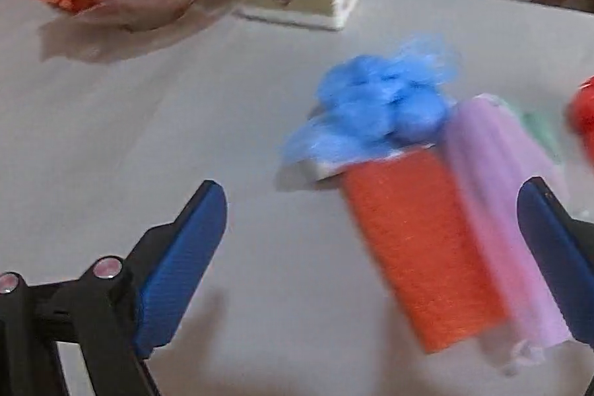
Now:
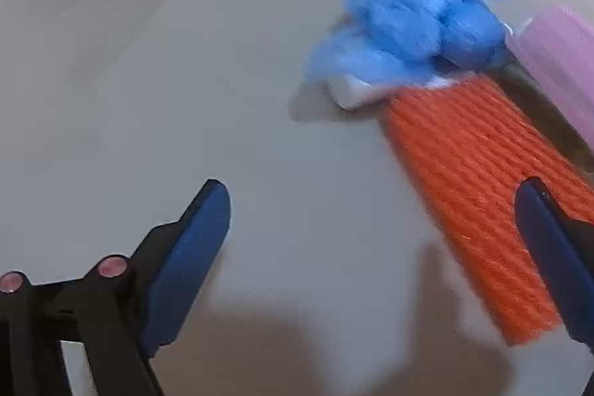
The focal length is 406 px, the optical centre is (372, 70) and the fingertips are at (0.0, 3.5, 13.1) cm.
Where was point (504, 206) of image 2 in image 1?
[445, 262]
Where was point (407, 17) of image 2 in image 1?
[362, 107]
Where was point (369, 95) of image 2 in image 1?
[335, 170]
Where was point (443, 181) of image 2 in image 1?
[393, 240]
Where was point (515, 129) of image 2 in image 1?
[454, 194]
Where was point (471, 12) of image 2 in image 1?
[419, 96]
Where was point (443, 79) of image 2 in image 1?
[397, 153]
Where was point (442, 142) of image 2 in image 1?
[394, 210]
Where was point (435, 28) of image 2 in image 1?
[386, 114]
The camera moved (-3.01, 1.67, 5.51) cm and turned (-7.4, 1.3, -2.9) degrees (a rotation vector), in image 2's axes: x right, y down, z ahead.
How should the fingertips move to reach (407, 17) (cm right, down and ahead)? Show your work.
Match in image 1: (362, 107)
Lens distortion: small
With the camera's turn undone = (362, 107) rotated by (7.4, -1.3, 2.9) degrees = (352, 54)
Parallax in x = 352 - 407 = -55 px
Pixels from centre = 352 - 372 = -20 px
Depth = (focal length × move right - pixels from centre × move ahead) / parallax = (406 × (-3.01) - (-20) × 5.51) / (-55) = (-1222.06 - (-110.2)) / (-55) = -1111.86 / (-55) = 20.2 cm
Right of the camera = (x - centre x) × depth / focal length = (407 - 372) × 20.2 / 406 = 1.7 cm
Down from the camera = (y - centre y) × depth / focal length = (17 - 70) × 20.2 / 406 = -2.6 cm
From the fingertips = (right, down, depth) - fingertips = (1.7, -2.6, 20.2) - (0.0, 3.5, 13.1) = (1.7, -6.1, 7.1) cm
Would closing now pinch that exact spot? no
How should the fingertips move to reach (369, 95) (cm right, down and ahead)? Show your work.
Match in image 1: (335, 170)
Lens distortion: small
With the camera's turn undone = (335, 170) rotated by (7.4, -1.3, 2.9) degrees = (323, 114)
Parallax in x = 323 - 369 = -46 px
Pixels from centre = 323 - 372 = -49 px
Depth = (focal length × move right - pixels from centre × move ahead) / parallax = (406 × (-3.01) - (-49) × 5.51) / (-46) = (-1222.06 - (-269.99)) / (-46) = -952.07 / (-46) = 20.7 cm
Right of the camera = (x - centre x) × depth / focal length = (369 - 372) × 20.7 / 406 = -0.2 cm
Down from the camera = (y - centre y) × depth / focal length = (95 - 70) × 20.7 / 406 = 1.3 cm
From the fingertips = (right, down, depth) - fingertips = (-0.2, 1.3, 20.7) - (0.0, 3.5, 13.1) = (-0.2, -2.2, 7.6) cm
Would closing now pinch that exact spot? no
